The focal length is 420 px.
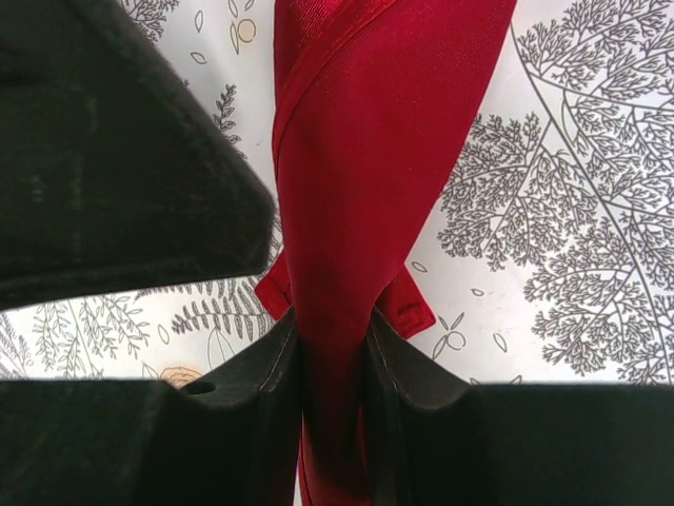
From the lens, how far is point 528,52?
0.121 m

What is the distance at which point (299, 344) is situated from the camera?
0.368 ft

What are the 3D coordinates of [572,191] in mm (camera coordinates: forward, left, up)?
(126, -72, 20)

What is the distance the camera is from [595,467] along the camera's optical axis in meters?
0.030

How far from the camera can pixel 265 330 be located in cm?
16.9

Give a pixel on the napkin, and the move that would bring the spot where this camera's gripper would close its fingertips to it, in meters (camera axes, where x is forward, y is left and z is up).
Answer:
[379, 137], offset (-0.048, -0.012, 0.048)

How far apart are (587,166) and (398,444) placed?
10.9 cm

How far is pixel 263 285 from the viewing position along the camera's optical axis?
0.162 m

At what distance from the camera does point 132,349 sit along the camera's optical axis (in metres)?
0.192

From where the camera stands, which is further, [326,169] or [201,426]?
[326,169]

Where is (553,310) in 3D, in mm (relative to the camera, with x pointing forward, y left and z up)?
(135, -71, -17)

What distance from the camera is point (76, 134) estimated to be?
0.144ft

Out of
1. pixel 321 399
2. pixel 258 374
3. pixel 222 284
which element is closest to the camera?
pixel 258 374

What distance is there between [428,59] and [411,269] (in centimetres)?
6.9

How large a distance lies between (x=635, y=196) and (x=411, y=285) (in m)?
0.073

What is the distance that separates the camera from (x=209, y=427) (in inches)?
1.82

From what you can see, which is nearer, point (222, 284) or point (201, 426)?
point (201, 426)
